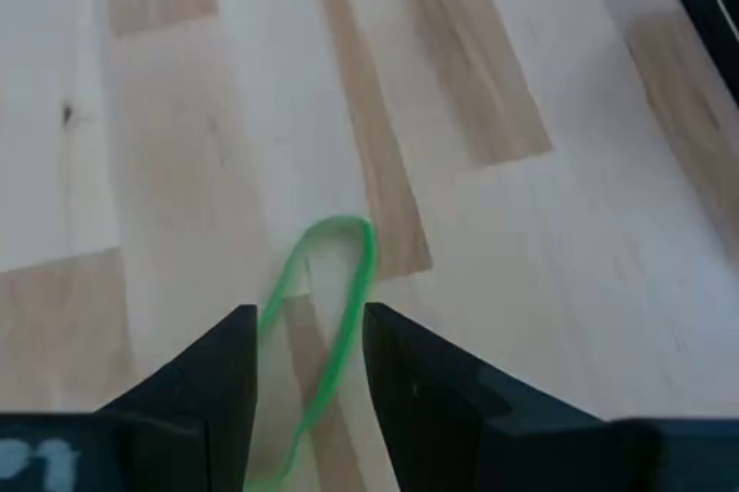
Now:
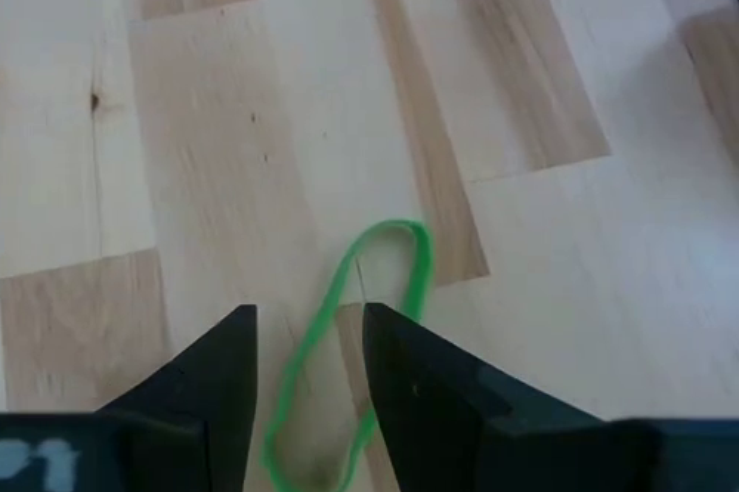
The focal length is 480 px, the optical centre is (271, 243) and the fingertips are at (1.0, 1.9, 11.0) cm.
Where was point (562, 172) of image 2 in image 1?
[505, 168]
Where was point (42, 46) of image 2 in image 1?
[21, 65]
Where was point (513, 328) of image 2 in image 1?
[455, 319]
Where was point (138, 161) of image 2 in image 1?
[105, 168]
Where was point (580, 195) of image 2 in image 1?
[523, 190]
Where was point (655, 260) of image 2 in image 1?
[596, 252]
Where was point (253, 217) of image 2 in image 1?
[209, 217]
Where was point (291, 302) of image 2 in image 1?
[242, 296]
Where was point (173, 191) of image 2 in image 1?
[137, 194]
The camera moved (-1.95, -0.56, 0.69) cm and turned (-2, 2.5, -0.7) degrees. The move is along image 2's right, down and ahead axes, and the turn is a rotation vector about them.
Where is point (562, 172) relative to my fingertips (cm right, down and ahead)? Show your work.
Same point in image 1: (505, 168)
Lens distortion: small
With the camera's turn undone = (505, 168) rotated by (2, -2.5, 0.7) degrees = (482, 155)
Disparity in x = 482 - 562 = -80 px
Pixels from centre = 482 - 271 = 211 px
Depth = (focal length * move right - pixels from centre * move ahead) / disparity = (480 * (-1.95) - 211 * 0.69) / (-80) = (-936 - 145.59) / (-80) = -1081.59 / (-80) = 13.5 cm
Right of the camera = (x - centre x) * depth / focal length = (562 - 271) * 13.5 / 480 = 8.2 cm
Down from the camera = (y - centre y) * depth / focal length = (172 - 243) * 13.5 / 480 = -2.0 cm
Offset = (right, down, depth) - fingertips = (8.2, -2.0, 13.5) - (1.0, 1.9, 11.0) = (7.2, -3.9, 2.5) cm
Between the fingers? no
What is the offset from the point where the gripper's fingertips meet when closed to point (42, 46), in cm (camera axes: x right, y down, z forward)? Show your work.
Same point in image 1: (21, 65)
Lens distortion: small
With the camera's turn undone = (21, 65) rotated by (2, -2.5, 0.7) degrees = (-8, 38)
Disparity in x = -8 - 42 = -50 px
Pixels from centre = -8 - 271 = -279 px
Depth = (focal length * move right - pixels from centre * move ahead) / disparity = (480 * (-1.95) - (-279) * 0.69) / (-50) = (-936 - (-192.51)) / (-50) = -743.49 / (-50) = 14.9 cm
Right of the camera = (x - centre x) * depth / focal length = (42 - 271) * 14.9 / 480 = -7.1 cm
Down from the camera = (y - centre y) * depth / focal length = (46 - 243) * 14.9 / 480 = -6.1 cm
Offset = (right, down, depth) - fingertips = (-7.1, -6.1, 14.9) - (1.0, 1.9, 11.0) = (-8.1, -8.0, 3.9) cm
Between the fingers? no
